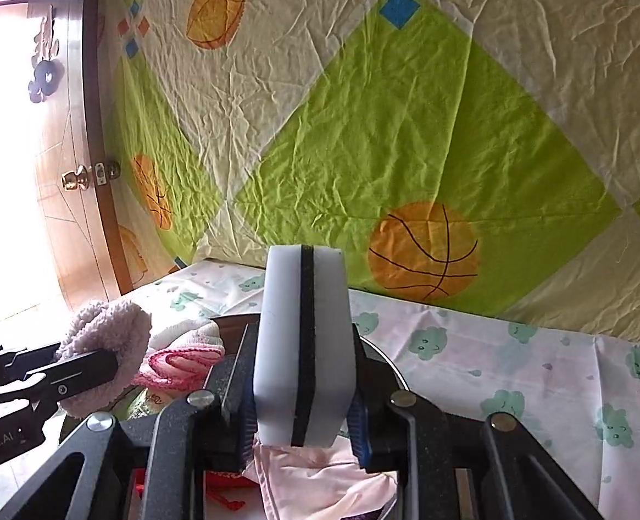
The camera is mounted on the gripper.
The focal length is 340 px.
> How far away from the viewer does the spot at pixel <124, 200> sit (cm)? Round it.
77 cm
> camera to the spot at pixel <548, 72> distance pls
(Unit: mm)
242 mm
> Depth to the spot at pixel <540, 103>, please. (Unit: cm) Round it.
26 cm
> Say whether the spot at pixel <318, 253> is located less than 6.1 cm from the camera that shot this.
No
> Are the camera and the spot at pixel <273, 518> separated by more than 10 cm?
Yes
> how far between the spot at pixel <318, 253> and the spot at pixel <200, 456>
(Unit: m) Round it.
0.08 m
